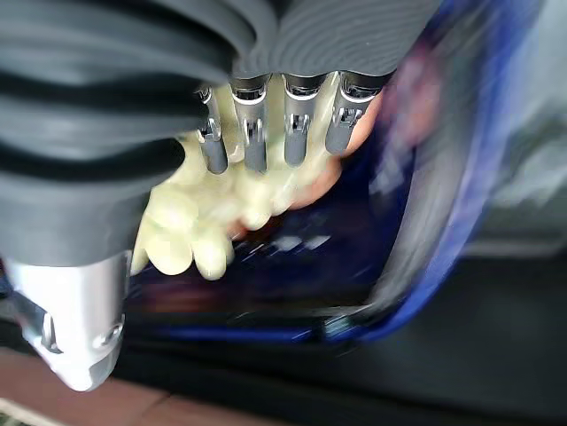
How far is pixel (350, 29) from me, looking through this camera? The camera is 69 mm from pixel (350, 29).
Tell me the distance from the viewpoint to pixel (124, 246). Around 72 mm.
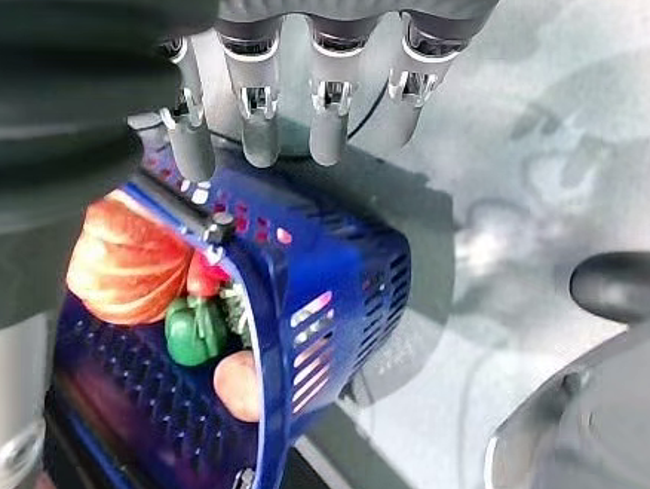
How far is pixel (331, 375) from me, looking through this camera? The camera is 405 mm from pixel (331, 375).
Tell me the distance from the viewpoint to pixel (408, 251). Around 567 mm.
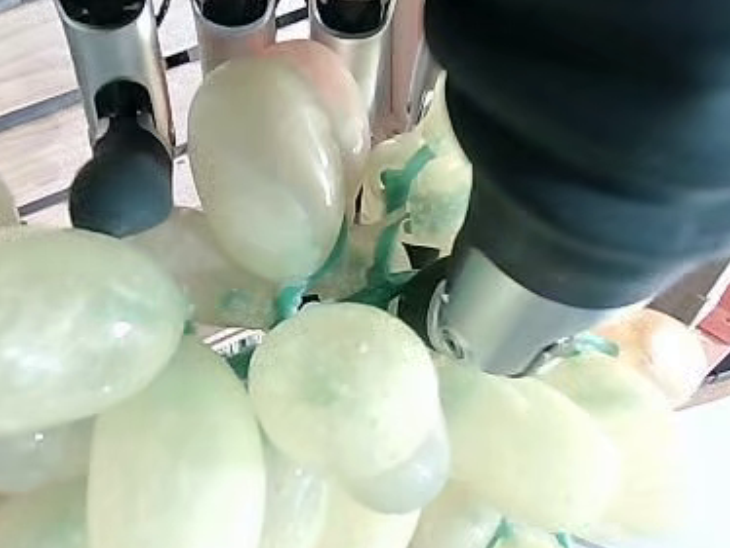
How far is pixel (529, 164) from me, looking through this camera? The camera is 67 mm from pixel (529, 164).
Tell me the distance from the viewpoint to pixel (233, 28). Around 127 mm.
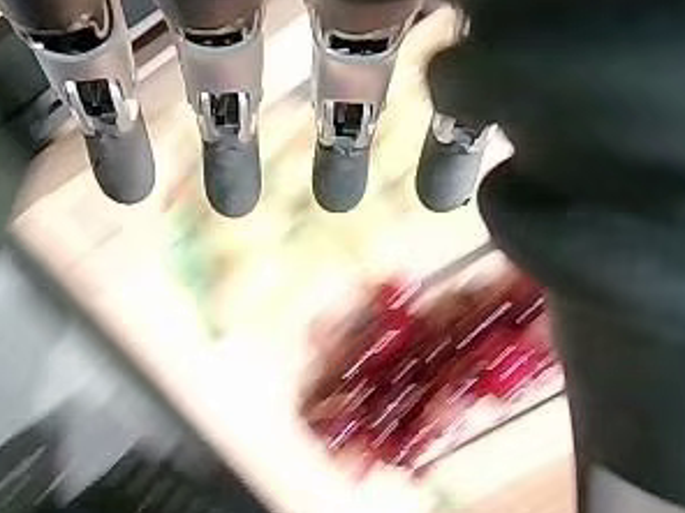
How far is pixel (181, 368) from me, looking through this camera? The camera is 297 mm from pixel (181, 368).
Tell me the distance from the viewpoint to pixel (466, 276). Around 449 mm.
